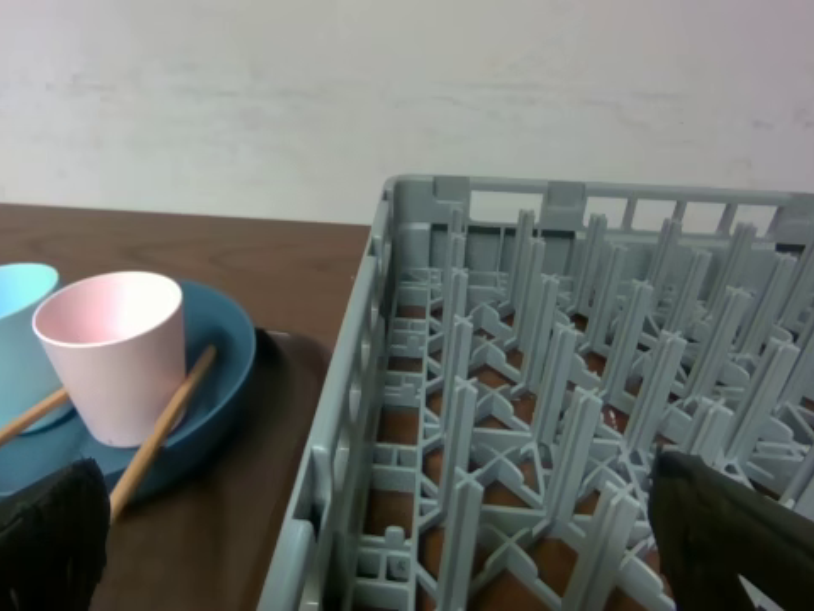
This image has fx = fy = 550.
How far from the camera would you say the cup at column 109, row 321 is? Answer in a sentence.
The camera is 323 millimeters from the cup at column 109, row 321.
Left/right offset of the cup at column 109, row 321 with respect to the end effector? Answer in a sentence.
I'd say 153 millimeters to the left.
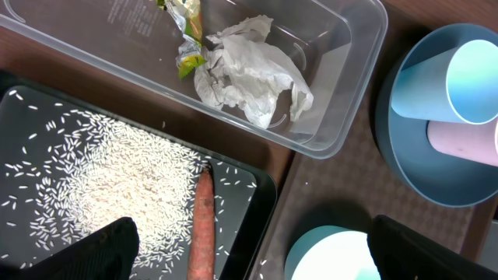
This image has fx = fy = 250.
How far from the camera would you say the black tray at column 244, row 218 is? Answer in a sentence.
The camera is 276 millimeters from the black tray.
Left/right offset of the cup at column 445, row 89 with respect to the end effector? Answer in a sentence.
I'd say 179 millimeters to the right.
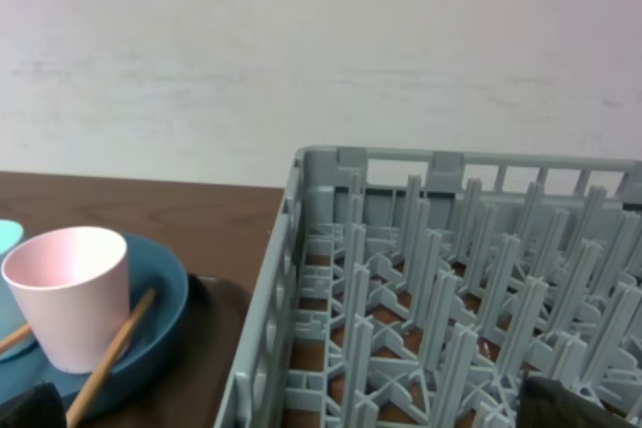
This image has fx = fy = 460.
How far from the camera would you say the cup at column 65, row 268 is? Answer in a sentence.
The camera is 323 millimeters from the cup at column 65, row 268.
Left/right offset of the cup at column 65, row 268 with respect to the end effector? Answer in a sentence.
I'd say 153 millimeters to the left.
